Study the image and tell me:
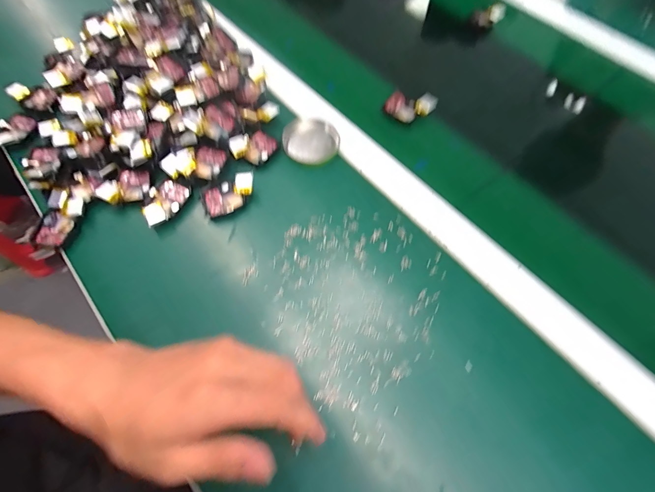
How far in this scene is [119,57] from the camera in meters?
0.363

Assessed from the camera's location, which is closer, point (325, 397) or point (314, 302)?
point (325, 397)

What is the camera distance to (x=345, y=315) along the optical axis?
0.295 m

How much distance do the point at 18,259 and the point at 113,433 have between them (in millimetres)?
1104

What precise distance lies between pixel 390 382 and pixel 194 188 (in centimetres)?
27.3

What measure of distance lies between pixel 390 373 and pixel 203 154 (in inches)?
11.44

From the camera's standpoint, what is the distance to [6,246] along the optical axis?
0.907m

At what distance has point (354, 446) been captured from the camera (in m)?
0.252

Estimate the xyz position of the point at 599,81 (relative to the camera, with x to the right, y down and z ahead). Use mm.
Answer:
(612, -371, 716)

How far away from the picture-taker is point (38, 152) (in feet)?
1.128

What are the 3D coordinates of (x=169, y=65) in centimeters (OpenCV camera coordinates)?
(-17.9, -20.6, 36.2)

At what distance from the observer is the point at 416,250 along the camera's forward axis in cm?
32.5

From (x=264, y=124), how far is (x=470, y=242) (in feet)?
0.881

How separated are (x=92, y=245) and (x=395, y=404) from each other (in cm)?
33.4

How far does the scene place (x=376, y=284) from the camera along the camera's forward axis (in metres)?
0.309

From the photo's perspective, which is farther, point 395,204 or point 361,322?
point 395,204

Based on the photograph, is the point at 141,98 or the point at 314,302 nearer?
the point at 314,302

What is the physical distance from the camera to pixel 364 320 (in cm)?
29.3

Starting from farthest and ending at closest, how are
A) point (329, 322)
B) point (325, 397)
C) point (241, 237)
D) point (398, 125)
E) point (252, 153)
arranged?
point (398, 125) > point (252, 153) > point (241, 237) > point (329, 322) > point (325, 397)

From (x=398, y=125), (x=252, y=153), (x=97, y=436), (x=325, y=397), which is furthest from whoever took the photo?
(x=398, y=125)

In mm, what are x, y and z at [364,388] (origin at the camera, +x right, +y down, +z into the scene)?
(31, 121, 269)

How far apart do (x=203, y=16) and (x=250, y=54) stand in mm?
88

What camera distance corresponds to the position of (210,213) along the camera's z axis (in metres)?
0.332
